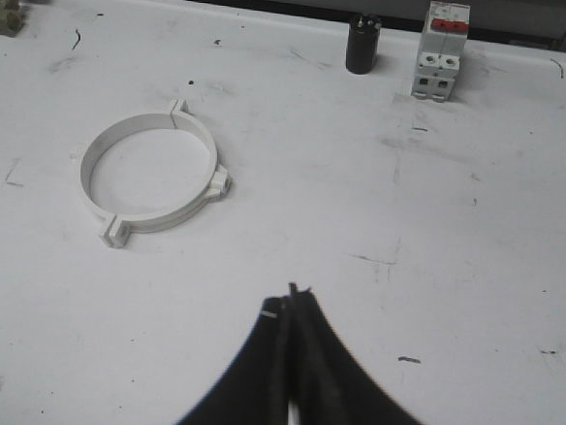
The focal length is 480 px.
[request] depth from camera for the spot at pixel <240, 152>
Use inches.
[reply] 17.3 in
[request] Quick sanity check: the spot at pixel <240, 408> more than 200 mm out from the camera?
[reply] no
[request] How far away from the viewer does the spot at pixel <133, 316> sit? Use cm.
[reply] 36.4 cm
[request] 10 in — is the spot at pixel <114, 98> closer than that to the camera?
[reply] no
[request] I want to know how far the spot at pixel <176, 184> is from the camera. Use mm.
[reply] 425 mm
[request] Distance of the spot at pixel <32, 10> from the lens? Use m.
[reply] 0.553 m
